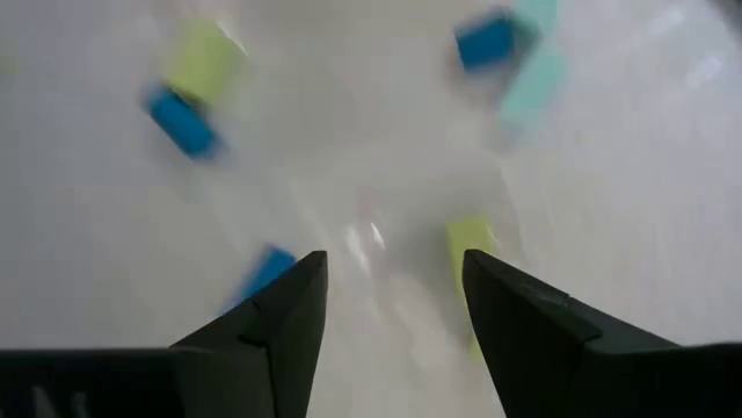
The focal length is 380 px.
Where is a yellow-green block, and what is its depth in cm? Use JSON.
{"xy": [202, 63], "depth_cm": 31.4}
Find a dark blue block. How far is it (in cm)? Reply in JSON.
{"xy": [485, 38], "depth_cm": 28.5}
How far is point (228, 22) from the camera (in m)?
0.343
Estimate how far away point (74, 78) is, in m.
0.362
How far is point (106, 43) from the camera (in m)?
0.360
